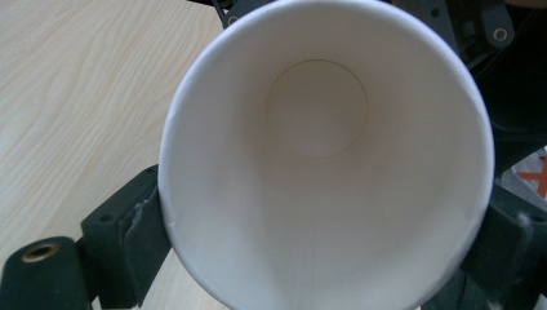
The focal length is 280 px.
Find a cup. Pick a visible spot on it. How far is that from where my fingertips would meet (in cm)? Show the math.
Where the fingertips would meet: at (297, 173), depth ≈ 11.4 cm
Cup: at (323, 160), depth ≈ 14.7 cm
Forward = object depth - fingertip depth = 14.7 - 11.4 = 3.3 cm
Right of the fingertips ≈ 1.6 cm
Down from the fingertips ≈ -0.5 cm
Distance = √(forward² + right² + down²) = √(3.3² + 1.6² + (-0.5)²) = 3.7 cm
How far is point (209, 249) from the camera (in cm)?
8.6
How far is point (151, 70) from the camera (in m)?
0.32
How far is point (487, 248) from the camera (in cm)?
6.8
